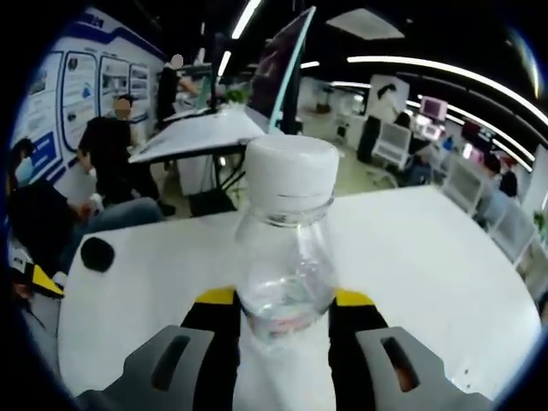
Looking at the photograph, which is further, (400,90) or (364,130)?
(400,90)

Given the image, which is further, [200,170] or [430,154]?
[430,154]

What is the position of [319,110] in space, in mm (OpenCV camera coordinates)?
(1060, -2817, 4593)

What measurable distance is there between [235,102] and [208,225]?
2.451m

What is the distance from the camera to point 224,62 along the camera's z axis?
3.484 m

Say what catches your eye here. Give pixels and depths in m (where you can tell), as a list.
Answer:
- white table [428, 257]: 0.274 m
- clear plastic bottle [287, 223]

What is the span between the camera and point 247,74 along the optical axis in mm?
3833

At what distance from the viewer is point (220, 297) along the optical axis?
0.279ft

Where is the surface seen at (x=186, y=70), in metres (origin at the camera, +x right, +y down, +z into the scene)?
(-2.068, -2.971, 2.619)

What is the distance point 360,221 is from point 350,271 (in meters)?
0.139

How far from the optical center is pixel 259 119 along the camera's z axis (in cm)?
32.2

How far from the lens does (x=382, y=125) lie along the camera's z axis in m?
1.976

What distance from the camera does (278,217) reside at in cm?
6.4

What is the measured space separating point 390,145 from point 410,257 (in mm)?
2272

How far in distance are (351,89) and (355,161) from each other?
2.714 m

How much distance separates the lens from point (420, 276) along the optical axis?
0.238 metres

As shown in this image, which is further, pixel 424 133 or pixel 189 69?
pixel 189 69

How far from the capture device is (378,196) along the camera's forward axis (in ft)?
1.498
